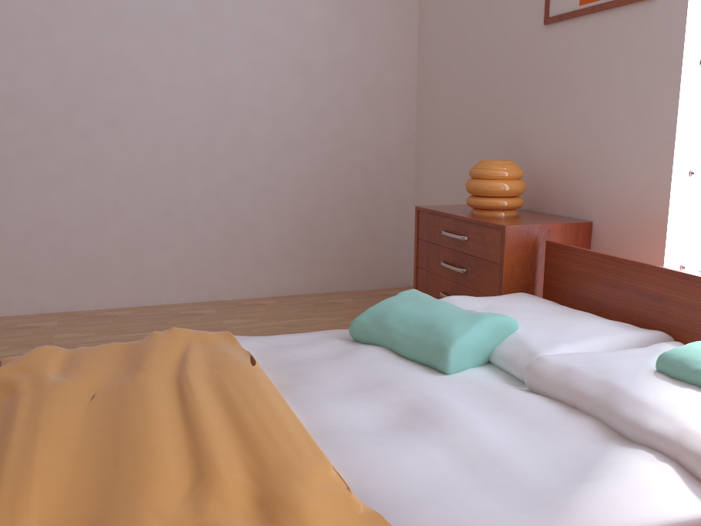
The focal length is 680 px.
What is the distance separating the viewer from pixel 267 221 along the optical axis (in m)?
4.06

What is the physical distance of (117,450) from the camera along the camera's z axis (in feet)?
4.48

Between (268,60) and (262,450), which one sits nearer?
(262,450)

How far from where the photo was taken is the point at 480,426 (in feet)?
5.01

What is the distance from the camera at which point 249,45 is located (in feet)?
12.6

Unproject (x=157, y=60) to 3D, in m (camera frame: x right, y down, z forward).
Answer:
(-1.04, -1.09, 3.70)

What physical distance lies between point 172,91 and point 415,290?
2.14 m

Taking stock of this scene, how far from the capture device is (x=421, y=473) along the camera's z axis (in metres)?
1.34

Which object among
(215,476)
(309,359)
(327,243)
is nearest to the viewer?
(215,476)

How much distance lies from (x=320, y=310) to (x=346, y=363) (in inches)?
74.2

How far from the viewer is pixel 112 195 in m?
3.74

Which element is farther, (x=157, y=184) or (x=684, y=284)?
(x=157, y=184)

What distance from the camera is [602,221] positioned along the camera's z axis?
272cm

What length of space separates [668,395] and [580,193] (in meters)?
1.47

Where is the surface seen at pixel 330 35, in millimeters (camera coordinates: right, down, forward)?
(-119, -1322, 3992)

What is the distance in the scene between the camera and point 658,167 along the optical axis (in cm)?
243

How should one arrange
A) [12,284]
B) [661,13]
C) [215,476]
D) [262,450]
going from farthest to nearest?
[12,284], [661,13], [262,450], [215,476]

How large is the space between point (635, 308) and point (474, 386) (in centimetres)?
78

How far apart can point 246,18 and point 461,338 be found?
2.62 meters

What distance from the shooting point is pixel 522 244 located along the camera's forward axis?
2.68 meters

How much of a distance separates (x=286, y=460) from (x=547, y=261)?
66.1 inches

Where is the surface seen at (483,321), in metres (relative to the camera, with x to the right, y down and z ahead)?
(0.39, 0.17, 1.99)

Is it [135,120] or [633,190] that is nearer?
[633,190]
